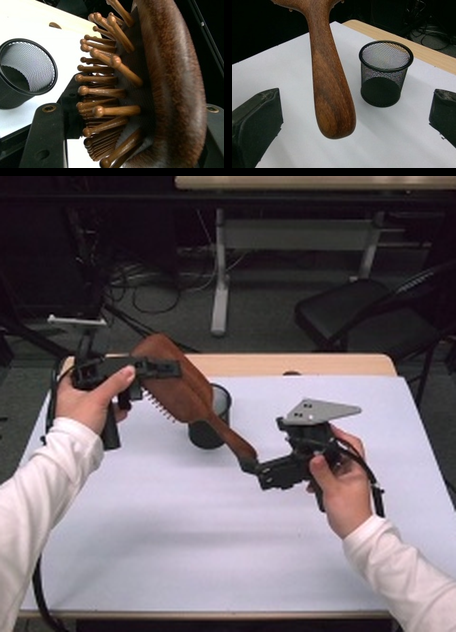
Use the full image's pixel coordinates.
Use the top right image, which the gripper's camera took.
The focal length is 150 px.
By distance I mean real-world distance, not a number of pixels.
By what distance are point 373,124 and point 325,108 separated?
18.8cm

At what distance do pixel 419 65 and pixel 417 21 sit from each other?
1599 mm

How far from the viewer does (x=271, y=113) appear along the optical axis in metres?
0.074

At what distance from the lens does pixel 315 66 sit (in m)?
0.115

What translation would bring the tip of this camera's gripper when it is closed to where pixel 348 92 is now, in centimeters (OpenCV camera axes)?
(-0.4, 0.0, 0.1)

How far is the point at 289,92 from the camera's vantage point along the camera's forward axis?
0.348 m

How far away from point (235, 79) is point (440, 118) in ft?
1.502

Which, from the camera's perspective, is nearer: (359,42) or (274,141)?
(274,141)

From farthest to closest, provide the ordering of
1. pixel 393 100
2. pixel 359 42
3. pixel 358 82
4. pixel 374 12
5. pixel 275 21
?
pixel 374 12 > pixel 275 21 > pixel 359 42 > pixel 358 82 > pixel 393 100

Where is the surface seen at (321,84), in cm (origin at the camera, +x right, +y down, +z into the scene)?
(-1.7, 0.0, 11.1)

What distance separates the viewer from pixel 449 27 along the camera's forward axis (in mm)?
1467

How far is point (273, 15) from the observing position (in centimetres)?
69.0

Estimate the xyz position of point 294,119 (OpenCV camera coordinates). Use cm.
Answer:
(-9.6, 6.9, 29.5)

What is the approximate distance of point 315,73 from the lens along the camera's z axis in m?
0.114

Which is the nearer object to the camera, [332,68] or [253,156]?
[253,156]

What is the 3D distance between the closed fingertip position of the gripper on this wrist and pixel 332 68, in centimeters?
2.4

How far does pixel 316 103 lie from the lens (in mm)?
112

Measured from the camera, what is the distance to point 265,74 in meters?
0.399

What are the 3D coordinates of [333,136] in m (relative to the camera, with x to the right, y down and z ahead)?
(-0.008, 0.038, 0.110)

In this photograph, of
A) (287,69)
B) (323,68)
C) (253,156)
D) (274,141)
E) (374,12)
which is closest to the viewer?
(253,156)

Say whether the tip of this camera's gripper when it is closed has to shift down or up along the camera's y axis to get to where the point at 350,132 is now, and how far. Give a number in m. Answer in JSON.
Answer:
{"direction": "down", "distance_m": 0.029}

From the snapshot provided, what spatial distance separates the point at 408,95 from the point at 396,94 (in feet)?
0.156

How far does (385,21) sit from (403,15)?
175 mm

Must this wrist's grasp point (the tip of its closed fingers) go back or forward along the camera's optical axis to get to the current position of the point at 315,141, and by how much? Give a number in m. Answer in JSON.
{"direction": "forward", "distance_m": 0.148}

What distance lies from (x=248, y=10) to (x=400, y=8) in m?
1.272

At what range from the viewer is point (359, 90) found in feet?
1.107
